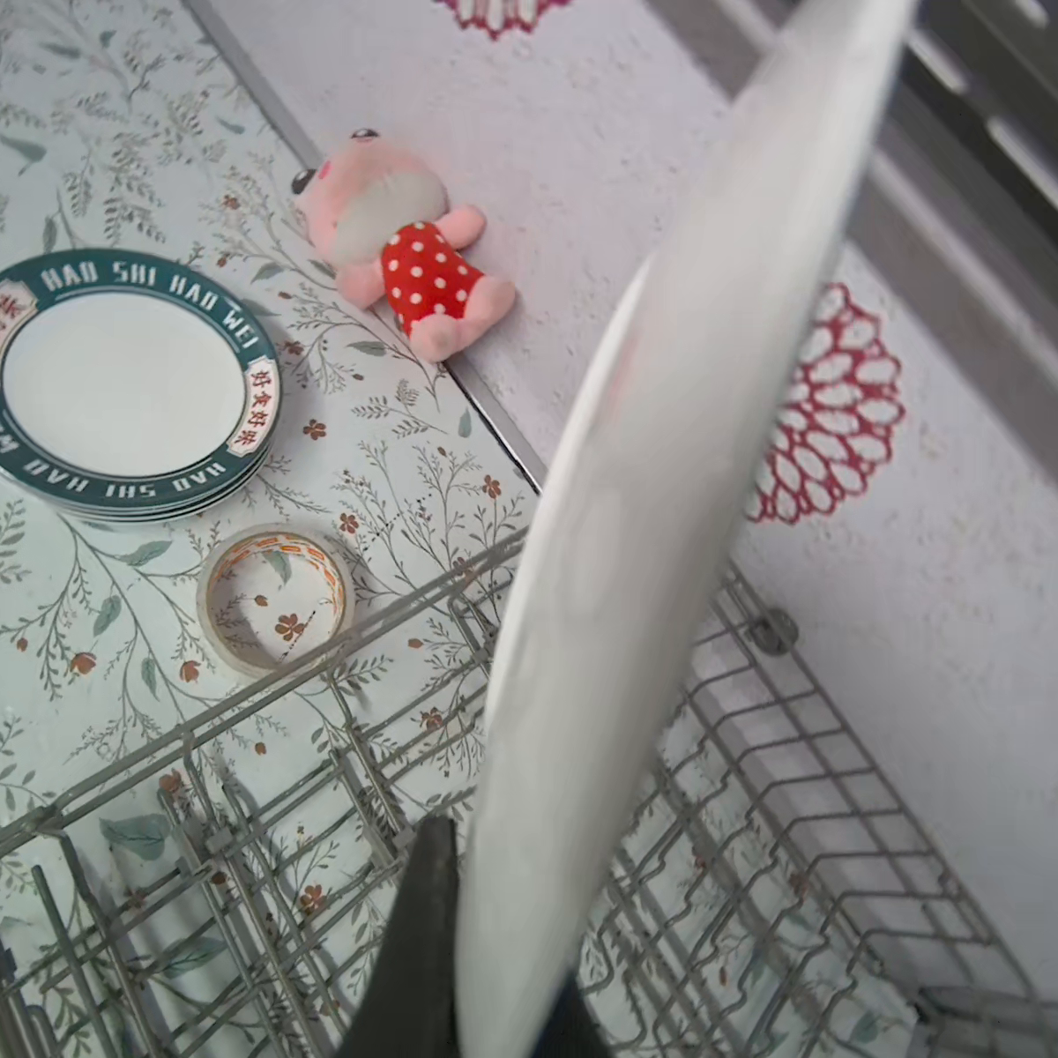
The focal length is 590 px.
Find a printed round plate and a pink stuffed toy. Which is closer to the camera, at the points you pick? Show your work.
Printed round plate: pixel (112, 368), depth: about 39.2 cm
Pink stuffed toy: pixel (383, 226), depth: about 47.5 cm
Depths: 39.2 < 47.5
Answer: printed round plate
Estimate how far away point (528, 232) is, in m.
0.476
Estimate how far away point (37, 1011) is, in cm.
25.7
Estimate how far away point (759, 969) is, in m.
0.404
